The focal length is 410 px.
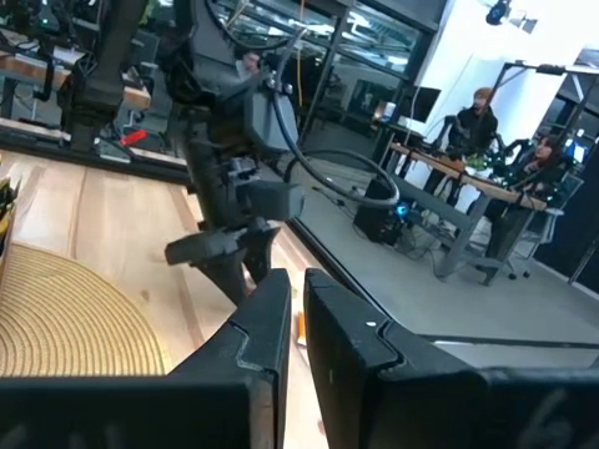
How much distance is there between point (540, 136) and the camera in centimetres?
368.4

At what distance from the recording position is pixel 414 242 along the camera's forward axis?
366.1cm

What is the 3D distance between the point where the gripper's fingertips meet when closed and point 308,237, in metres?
0.58

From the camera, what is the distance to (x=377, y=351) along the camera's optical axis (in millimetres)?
66

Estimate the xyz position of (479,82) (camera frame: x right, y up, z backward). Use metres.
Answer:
(1.644, 1.300, -3.854)

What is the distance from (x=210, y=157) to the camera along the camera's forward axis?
40.7 centimetres

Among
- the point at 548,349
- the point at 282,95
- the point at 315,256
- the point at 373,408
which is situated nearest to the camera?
the point at 373,408

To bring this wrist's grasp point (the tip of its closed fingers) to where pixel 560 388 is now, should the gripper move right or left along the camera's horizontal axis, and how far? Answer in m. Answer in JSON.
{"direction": "right", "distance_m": 0.022}

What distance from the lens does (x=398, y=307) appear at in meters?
2.66

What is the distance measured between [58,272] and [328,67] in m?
4.45

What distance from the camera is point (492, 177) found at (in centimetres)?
336.9

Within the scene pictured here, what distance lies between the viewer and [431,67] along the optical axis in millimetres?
4743

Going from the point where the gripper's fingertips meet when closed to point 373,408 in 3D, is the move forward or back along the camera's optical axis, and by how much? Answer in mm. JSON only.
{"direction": "back", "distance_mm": 47}

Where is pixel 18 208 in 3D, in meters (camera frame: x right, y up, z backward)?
(-0.337, 0.019, -0.456)

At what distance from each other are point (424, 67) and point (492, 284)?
8.460 ft

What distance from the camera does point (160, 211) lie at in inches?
23.76

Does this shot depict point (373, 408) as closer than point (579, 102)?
Yes

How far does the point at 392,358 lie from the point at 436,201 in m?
3.59

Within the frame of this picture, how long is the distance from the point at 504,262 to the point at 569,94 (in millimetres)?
1665

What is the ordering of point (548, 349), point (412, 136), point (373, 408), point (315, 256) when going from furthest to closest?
point (412, 136) > point (548, 349) > point (315, 256) > point (373, 408)

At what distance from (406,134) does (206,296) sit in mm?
3565

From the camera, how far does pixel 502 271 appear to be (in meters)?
4.17

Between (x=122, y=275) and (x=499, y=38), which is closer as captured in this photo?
(x=122, y=275)

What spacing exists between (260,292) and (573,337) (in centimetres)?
398.2

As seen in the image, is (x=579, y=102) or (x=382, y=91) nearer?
(x=579, y=102)

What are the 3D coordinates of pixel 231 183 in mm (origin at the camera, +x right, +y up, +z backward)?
(-70, 42, -414)

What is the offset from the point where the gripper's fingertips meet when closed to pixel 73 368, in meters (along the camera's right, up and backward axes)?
(-0.166, -0.087, -0.173)
